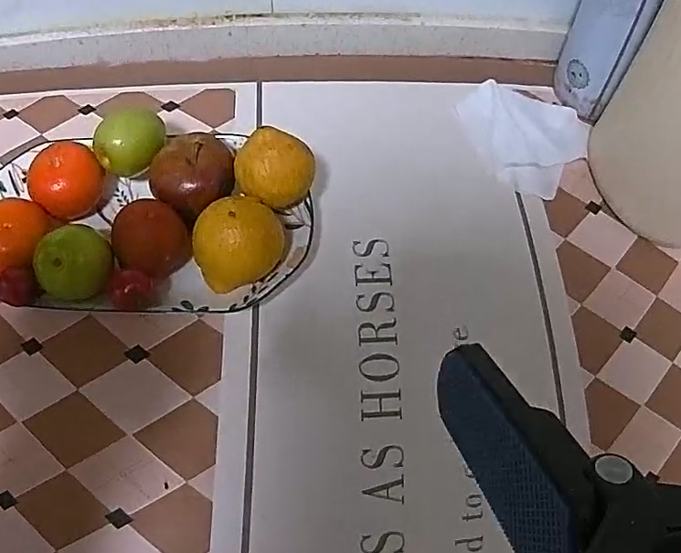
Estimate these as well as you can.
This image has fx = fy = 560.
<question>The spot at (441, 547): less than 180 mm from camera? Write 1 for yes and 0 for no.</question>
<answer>0</answer>
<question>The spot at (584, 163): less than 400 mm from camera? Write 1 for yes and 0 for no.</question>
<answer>0</answer>
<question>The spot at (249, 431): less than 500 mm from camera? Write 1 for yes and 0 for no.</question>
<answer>1</answer>
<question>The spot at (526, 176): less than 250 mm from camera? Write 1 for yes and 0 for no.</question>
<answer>0</answer>
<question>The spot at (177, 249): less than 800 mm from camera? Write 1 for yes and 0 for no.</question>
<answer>1</answer>
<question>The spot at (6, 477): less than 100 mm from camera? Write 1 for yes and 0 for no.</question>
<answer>0</answer>
